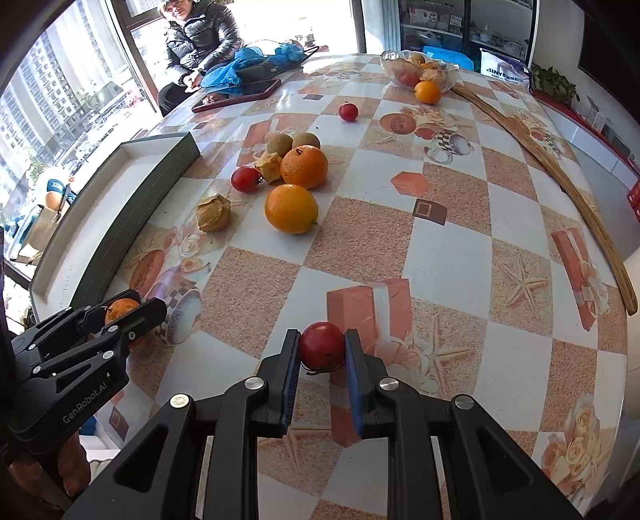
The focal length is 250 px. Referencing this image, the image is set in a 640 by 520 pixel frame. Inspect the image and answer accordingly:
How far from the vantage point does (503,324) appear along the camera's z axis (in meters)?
0.125

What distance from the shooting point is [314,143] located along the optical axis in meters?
0.195

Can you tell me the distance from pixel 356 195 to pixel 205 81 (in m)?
0.500

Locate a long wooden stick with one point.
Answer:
(560, 176)

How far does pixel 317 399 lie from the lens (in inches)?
4.86

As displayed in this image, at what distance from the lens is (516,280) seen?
0.136 metres

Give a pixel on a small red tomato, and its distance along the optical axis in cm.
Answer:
[322, 345], 10.6 cm

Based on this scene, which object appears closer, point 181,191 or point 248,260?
point 248,260

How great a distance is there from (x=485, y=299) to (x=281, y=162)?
180 millimetres

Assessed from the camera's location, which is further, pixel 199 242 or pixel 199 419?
pixel 199 242

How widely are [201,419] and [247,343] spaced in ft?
0.269

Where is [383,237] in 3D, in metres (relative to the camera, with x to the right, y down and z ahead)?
(0.042, -0.025, 0.164)

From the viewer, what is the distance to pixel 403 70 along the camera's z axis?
0.244 meters

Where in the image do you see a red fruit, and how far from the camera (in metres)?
[347, 111], 0.225 metres

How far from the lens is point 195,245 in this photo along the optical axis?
0.182 metres

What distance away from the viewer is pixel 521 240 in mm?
148

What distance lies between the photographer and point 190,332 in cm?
14.9

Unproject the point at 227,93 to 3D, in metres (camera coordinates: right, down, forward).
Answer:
(-0.173, -0.328, 0.336)

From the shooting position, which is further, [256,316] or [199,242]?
[199,242]

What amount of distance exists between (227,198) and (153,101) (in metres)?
2.207
